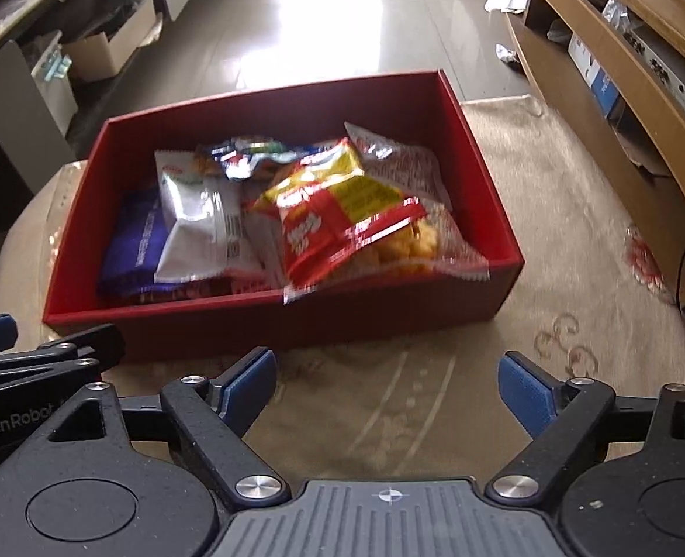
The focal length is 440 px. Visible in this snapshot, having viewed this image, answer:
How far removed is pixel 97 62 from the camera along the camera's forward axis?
2.174 feet

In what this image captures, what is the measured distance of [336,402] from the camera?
9.80 inches

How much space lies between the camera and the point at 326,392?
0.252m

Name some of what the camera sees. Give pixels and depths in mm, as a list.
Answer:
- purple wafer pack [137, 243]: 278 mm
- long wooden TV shelf [654, 55]: 372 mm
- red box [298, 316]: 226 mm
- white pack [199, 228]: 255 mm
- beige cloth [567, 237]: 289 mm
- red-and-yellow pack [333, 219]: 213 mm

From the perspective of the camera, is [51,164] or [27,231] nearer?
[27,231]

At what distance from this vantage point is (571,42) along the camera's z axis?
2.176 ft

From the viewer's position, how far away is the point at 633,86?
39.0 cm

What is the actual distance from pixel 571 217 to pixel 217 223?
0.254m

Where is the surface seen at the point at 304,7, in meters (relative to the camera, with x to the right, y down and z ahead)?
(-0.126, -0.748, 1.051)

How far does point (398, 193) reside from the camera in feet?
0.714

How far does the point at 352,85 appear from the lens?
0.299 metres

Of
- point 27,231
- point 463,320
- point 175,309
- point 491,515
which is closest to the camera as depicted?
point 491,515

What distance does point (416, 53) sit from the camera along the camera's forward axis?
34.92 inches

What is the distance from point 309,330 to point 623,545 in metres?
0.209

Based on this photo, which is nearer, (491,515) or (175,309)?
(491,515)

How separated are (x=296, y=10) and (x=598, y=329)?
3.756 ft

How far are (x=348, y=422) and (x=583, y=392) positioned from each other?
0.177 metres

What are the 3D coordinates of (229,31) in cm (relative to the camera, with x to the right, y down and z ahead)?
(-31.5, -64.5, 100.1)
